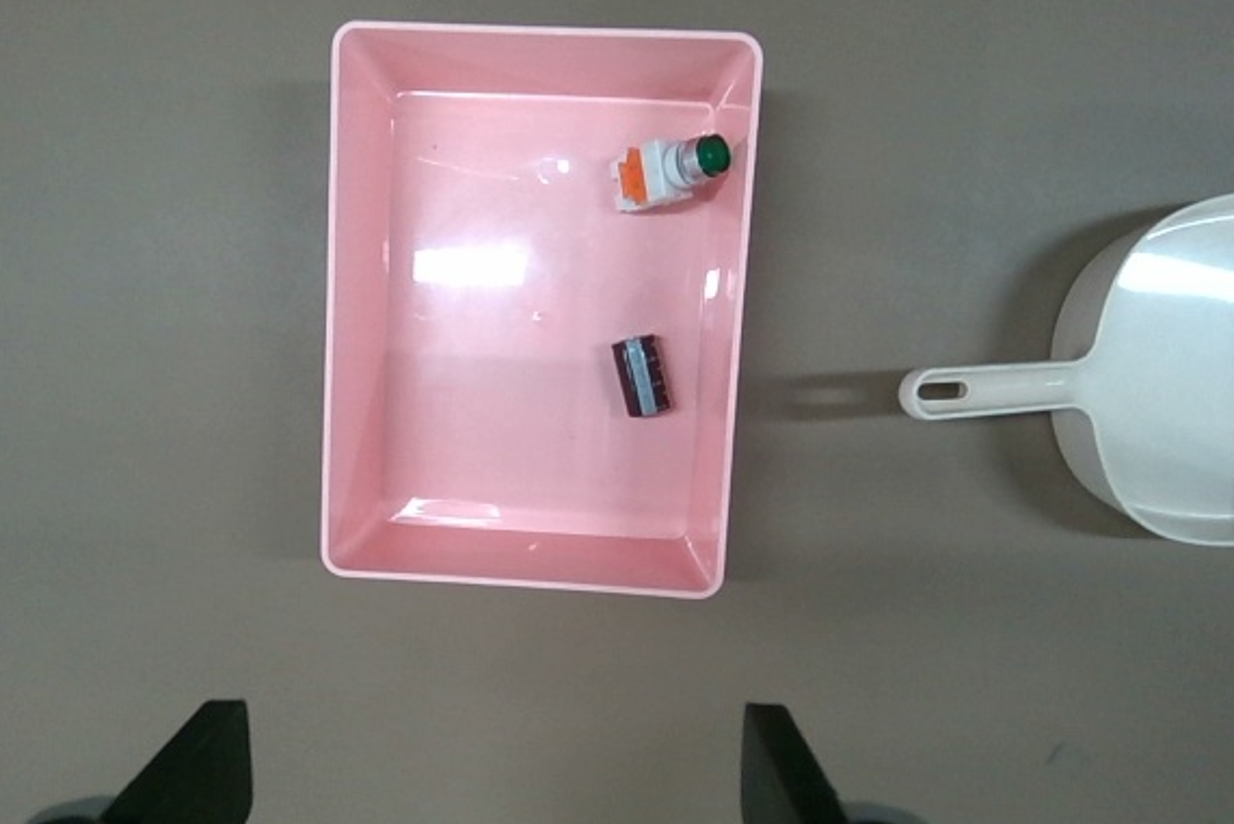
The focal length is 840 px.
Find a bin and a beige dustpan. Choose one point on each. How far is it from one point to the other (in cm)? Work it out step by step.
Bin: pixel (500, 407), depth ≈ 58.8 cm
Beige dustpan: pixel (1170, 373), depth ≈ 57.0 cm
Offset in the image plane ≈ 46.1 cm
Depth offset = 58.8 - 57.0 = 1.8 cm
Straight-line distance = √(offset in the image plane² + depth offset²) = √(46.1² + 1.8²) = 46.1 cm
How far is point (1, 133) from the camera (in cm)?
57.6
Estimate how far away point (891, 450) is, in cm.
58.4
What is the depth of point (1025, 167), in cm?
56.1
